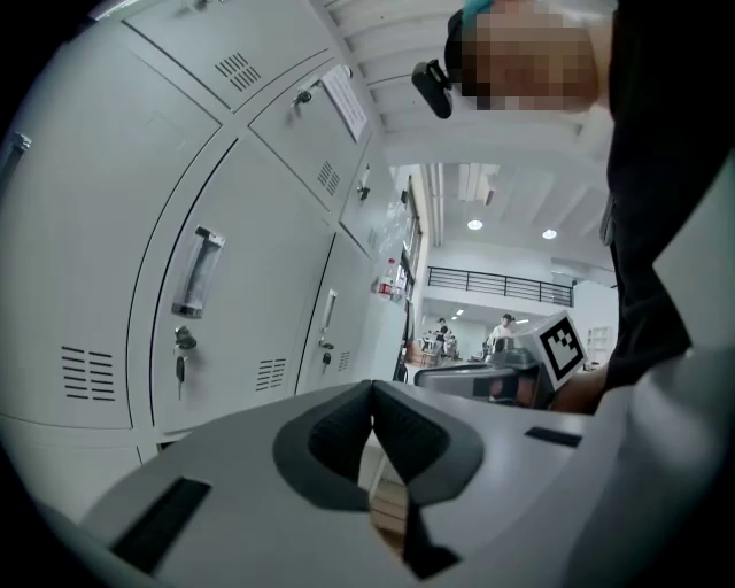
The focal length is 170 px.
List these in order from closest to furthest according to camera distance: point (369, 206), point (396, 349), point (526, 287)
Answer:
point (369, 206), point (396, 349), point (526, 287)

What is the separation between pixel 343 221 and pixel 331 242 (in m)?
0.080

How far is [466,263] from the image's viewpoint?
5285 mm

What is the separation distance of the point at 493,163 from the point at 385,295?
4.826ft

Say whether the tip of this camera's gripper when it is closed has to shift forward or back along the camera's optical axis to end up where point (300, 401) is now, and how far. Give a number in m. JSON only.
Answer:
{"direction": "back", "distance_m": 0.032}

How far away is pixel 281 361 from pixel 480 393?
0.345 metres

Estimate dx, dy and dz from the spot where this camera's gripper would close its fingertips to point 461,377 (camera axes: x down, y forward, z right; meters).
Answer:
(0.029, 0.042, 0.085)

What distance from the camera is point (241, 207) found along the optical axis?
8.07 inches

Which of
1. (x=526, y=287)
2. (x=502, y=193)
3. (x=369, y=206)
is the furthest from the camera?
(x=526, y=287)

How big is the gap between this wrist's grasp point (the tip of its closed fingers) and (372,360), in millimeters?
597

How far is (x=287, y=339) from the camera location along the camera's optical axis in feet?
1.093

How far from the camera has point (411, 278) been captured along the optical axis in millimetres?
4963

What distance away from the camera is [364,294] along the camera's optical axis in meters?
0.644

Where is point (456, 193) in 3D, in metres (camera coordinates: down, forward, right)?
(-2.899, 4.202, 2.498)

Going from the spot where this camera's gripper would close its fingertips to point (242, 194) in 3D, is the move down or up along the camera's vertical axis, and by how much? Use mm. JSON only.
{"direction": "up", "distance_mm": 202}

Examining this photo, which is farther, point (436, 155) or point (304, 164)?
point (436, 155)

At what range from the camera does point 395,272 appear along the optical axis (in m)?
0.915

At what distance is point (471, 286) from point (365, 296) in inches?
218.67

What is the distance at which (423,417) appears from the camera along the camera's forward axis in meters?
0.062

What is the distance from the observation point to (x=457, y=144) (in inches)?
41.94

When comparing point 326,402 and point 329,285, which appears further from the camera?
point 329,285

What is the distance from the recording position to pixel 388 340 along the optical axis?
0.829m

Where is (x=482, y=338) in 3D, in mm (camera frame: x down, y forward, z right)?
(1336, 4734, 3548)

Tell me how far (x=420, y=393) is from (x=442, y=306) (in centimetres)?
574.4

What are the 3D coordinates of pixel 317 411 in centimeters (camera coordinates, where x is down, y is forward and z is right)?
(5.3, 6.8, -2.3)

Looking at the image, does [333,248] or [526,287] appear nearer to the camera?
[333,248]

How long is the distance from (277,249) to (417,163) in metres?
1.740
